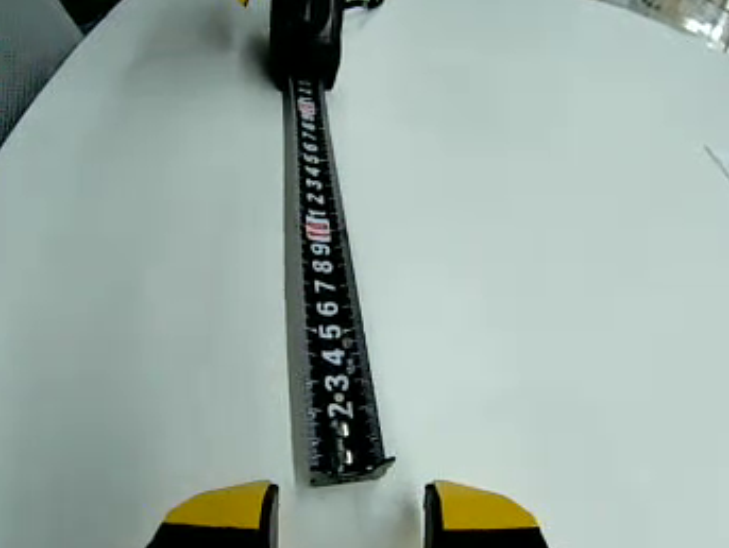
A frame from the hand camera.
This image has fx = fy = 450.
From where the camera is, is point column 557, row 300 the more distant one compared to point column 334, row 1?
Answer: no
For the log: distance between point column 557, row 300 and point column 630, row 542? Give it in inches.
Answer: 4.4
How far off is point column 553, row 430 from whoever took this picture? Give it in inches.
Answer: 6.1
